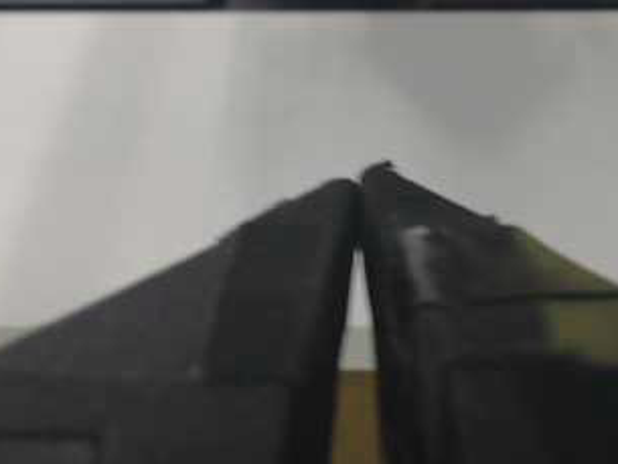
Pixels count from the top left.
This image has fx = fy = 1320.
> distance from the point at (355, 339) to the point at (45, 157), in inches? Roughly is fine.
6 inches
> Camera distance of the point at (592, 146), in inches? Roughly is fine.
18 inches
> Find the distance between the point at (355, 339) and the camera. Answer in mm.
376 millimeters
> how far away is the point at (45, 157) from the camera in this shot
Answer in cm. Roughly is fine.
46 centimeters
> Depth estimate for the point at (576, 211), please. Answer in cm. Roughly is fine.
42 centimeters
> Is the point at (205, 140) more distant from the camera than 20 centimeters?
yes
